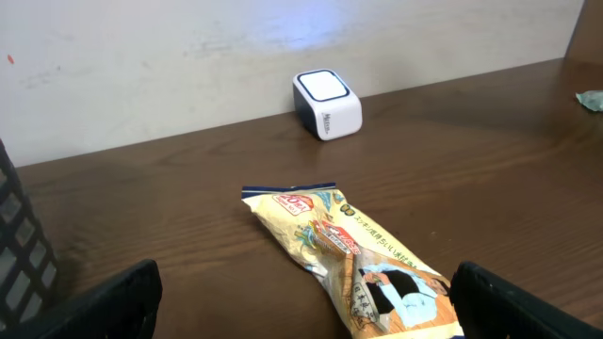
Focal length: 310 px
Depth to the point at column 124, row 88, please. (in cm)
Its depth is about 50.6 cm.
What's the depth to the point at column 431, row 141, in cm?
The point at column 431, row 141 sits about 50.1 cm away.
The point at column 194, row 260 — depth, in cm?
Depth: 31.6 cm.
